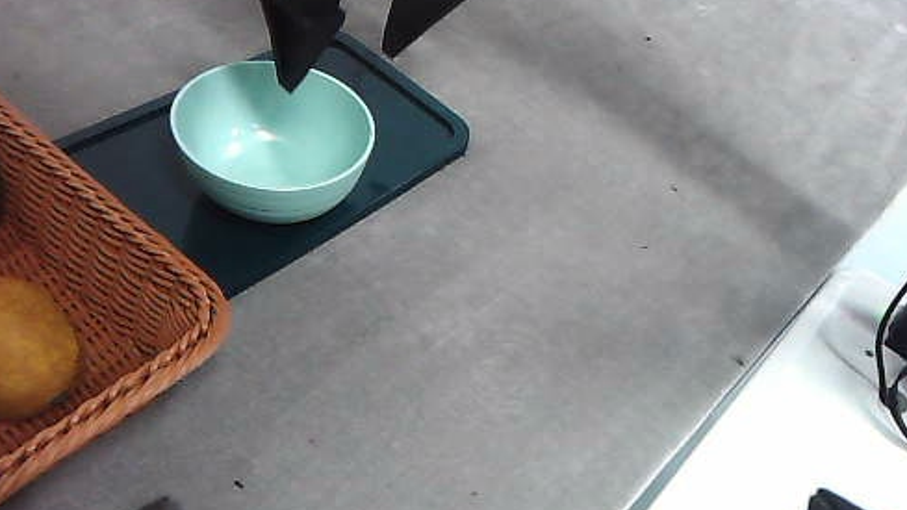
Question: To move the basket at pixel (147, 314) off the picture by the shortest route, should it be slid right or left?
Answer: left

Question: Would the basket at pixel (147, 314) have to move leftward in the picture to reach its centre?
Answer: no

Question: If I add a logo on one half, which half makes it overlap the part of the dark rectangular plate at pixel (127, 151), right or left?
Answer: left

